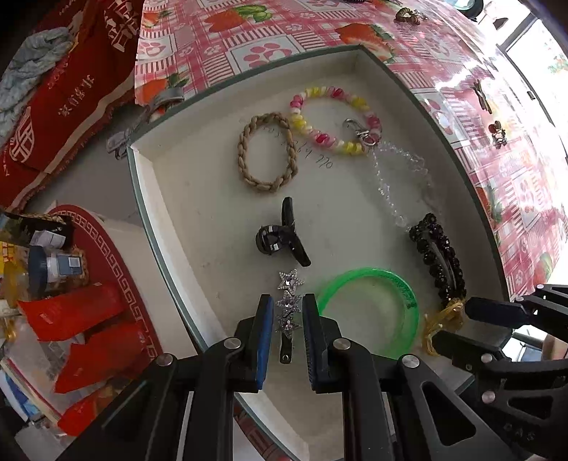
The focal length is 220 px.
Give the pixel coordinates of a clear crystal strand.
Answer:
(398, 185)

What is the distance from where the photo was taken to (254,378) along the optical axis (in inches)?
2.42

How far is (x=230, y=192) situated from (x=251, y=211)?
21 mm

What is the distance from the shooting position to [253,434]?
0.381 feet

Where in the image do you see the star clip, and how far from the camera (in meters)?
(289,304), 0.135 meters

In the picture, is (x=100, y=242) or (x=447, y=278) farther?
(x=100, y=242)

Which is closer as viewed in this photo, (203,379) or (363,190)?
(203,379)

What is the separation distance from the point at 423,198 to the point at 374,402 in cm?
14.8

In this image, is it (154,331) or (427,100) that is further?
(154,331)

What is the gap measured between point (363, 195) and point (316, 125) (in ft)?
0.206

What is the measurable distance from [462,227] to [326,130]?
132mm

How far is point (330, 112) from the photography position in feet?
0.507

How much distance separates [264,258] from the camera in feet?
0.471

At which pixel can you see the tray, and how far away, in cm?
[170,199], 15.2 cm

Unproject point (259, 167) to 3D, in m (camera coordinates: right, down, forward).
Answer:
(-0.017, -0.044, 0.151)

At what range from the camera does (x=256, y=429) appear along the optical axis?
0.118 m

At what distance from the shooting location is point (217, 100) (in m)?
0.141

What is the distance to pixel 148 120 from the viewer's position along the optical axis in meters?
0.170

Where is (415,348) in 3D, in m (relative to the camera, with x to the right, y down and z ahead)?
(0.100, 0.088, 0.131)

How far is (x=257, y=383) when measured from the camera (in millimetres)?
61
